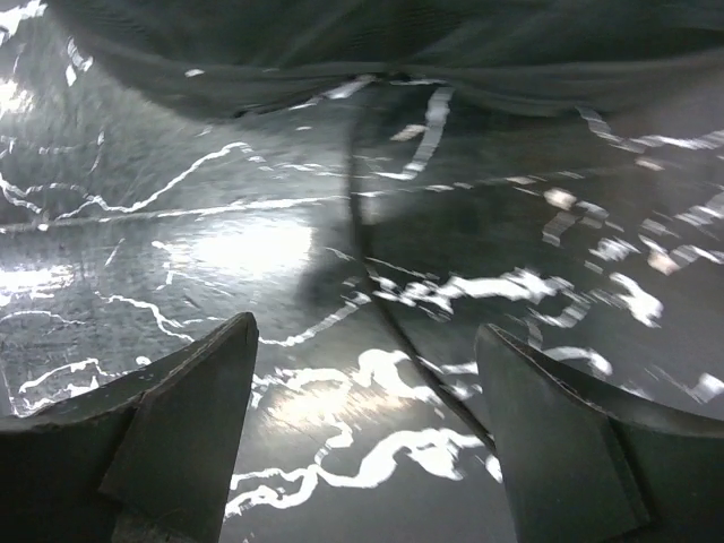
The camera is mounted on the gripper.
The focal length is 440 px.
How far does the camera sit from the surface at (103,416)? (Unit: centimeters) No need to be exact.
7 cm
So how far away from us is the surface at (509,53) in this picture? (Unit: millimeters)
127 mm
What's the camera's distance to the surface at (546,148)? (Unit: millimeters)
173 mm
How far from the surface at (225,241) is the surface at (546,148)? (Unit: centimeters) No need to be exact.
14 cm
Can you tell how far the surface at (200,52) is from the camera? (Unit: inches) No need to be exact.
5 in
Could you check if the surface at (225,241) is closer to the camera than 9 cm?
No
